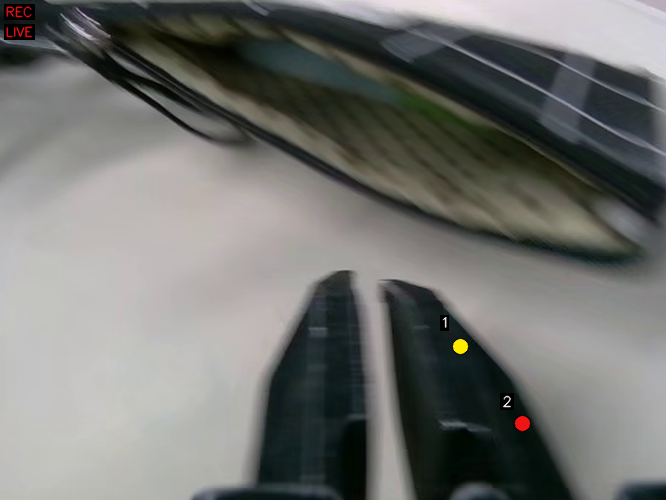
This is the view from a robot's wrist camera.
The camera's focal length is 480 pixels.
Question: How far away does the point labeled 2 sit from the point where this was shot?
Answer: 2.5 inches

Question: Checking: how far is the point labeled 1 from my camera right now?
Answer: 2.9 inches

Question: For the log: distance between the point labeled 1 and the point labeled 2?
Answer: 0.6 inches

